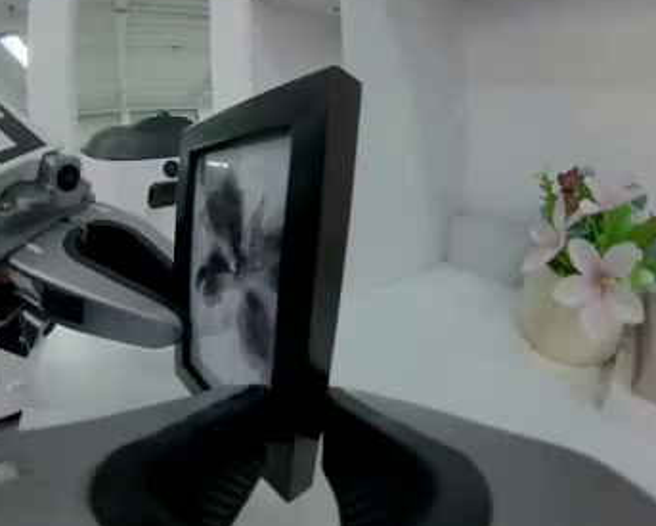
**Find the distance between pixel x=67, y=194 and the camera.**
approx. 13.8 centimeters

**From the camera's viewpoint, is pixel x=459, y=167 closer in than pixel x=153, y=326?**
nope

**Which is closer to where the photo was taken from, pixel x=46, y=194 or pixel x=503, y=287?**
pixel x=46, y=194

